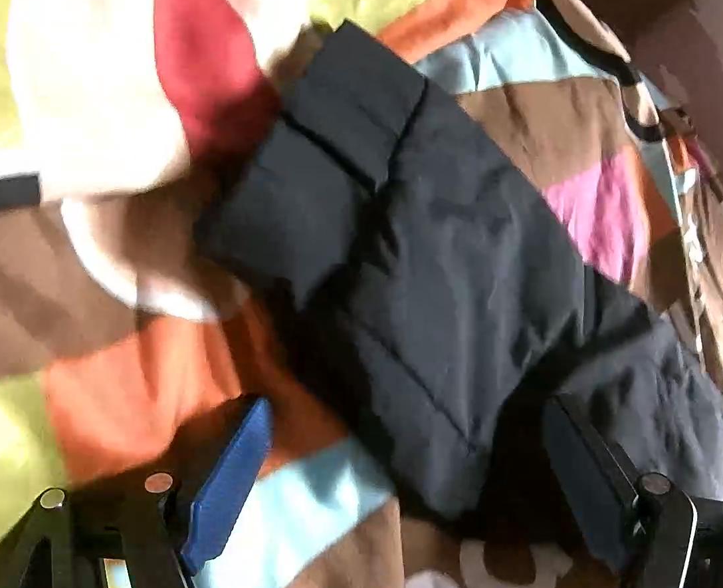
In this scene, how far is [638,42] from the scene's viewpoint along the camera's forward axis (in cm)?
77.4

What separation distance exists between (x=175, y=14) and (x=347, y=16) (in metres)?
0.084

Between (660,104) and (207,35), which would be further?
(660,104)

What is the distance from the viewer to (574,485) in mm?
85

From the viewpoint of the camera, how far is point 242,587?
9.3cm

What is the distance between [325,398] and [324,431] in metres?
0.011

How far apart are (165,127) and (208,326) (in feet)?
0.183

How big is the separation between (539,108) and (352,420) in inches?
8.38

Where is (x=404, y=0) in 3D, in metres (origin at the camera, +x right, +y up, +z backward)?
(0.017, 0.145, -0.162)

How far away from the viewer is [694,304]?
0.904 feet

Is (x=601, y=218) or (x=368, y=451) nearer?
(x=368, y=451)

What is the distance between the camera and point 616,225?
24.1 centimetres

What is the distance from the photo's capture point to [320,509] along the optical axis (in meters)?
0.118

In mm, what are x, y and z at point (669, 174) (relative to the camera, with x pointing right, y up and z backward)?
(285, 113, -289)

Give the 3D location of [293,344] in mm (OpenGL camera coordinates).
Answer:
(-21, -15, -124)

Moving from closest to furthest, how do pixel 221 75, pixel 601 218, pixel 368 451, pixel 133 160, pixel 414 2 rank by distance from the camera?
pixel 133 160, pixel 221 75, pixel 368 451, pixel 414 2, pixel 601 218

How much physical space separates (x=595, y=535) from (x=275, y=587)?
92 millimetres

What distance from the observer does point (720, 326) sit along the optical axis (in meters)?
0.339

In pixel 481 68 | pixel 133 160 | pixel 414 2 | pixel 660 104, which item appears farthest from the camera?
pixel 660 104

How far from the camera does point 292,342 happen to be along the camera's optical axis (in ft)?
0.406

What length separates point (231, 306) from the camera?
0.116m

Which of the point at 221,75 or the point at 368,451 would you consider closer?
the point at 221,75

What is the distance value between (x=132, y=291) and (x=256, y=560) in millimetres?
84
